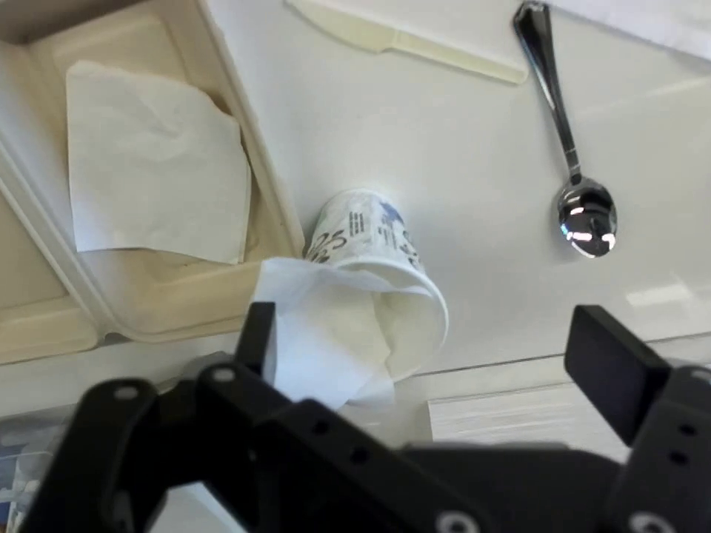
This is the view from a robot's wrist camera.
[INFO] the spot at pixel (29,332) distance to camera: 42 cm
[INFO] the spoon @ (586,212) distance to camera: 36 cm
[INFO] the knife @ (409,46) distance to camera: 32 cm
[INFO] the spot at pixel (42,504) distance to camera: 8 cm
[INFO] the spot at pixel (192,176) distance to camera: 36 cm
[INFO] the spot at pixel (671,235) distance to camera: 39 cm
